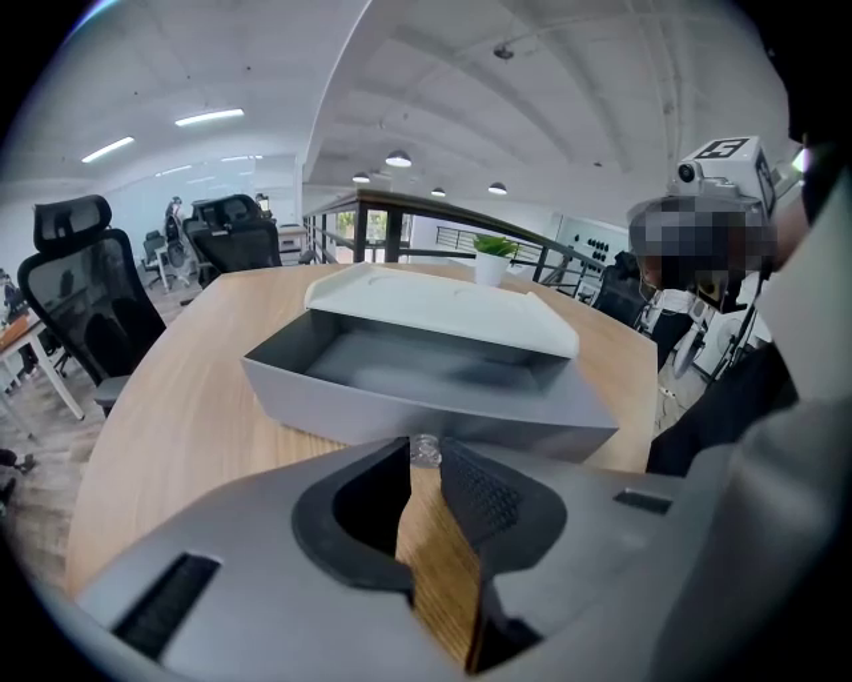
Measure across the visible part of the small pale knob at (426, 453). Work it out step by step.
Physical size: about 1.7 cm
Opposite edges: (426, 434), (426, 468)
Apparent size = 468 - 434 = 34 px
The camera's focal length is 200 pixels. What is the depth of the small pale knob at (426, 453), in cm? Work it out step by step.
Depth = focal length * physical size / apparent size = 200 * 1.7 / 34 = 10.0 cm
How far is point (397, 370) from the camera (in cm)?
19.8
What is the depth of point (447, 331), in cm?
16.3
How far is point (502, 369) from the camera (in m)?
0.218
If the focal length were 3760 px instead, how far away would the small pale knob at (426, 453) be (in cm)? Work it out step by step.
Depth = focal length * physical size / apparent size = 3760 * 1.7 / 34 = 188.0 cm
